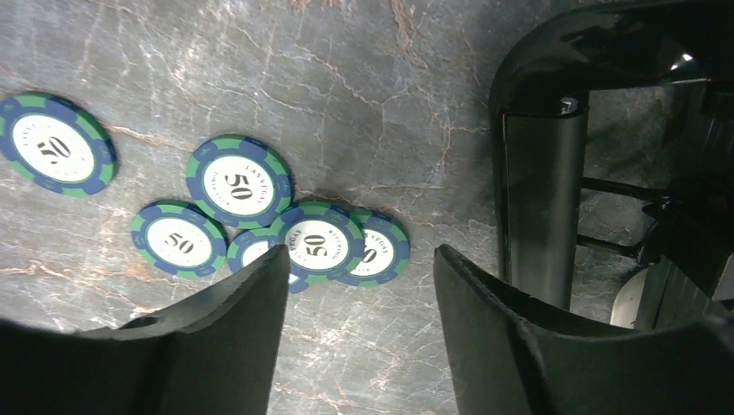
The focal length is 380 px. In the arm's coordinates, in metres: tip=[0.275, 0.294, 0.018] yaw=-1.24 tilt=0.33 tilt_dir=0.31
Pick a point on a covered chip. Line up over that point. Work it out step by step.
Covered chip: pixel (376, 252)
Where the gripper would land: (361, 242)
Offset right in the image ≈ 0.007 m
Offset up in the image ≈ -0.007 m
Image right, in the arm's axes = (cos(yaw), sin(yaw)) = (cos(-1.24), sin(-1.24)) = (0.325, -0.946)
Image up, in the arm's axes = (-sin(yaw), cos(yaw)) = (0.946, 0.325)
Move = offset right × image right + offset up × image up = 0.007 × (0.325, -0.946) + (-0.007) × (0.946, 0.325) = (-0.004, -0.009) m
Target = tip + move = (0.275, 0.294) + (-0.004, -0.009) = (0.271, 0.285) m
Length of the move = √((-0.004)² + (-0.009)²) = 0.010 m
Lined up to begin with (within 0.02 m)? 0.010 < 0.02, so yes
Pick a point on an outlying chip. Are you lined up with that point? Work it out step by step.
Outlying chip: pixel (54, 147)
Where the gripper would land: (361, 242)
Offset right in the image ≈ -0.110 m
Offset up in the image ≈ 0.042 m
Image right, in the arm's axes = (cos(yaw), sin(yaw)) = (cos(-1.24), sin(-1.24)) = (0.325, -0.946)
Image up, in the arm's axes = (-sin(yaw), cos(yaw)) = (0.946, 0.325)
Move = offset right × image right + offset up × image up = -0.110 × (0.325, -0.946) + 0.042 × (0.946, 0.325) = (0.004, 0.118) m
Target = tip + move = (0.275, 0.294) + (0.004, 0.118) = (0.279, 0.412) m
Length of the move = √(0.004² + 0.118²) = 0.118 m
Lined up (within 0.02 m)? 0.118 ≥ 0.02, so no
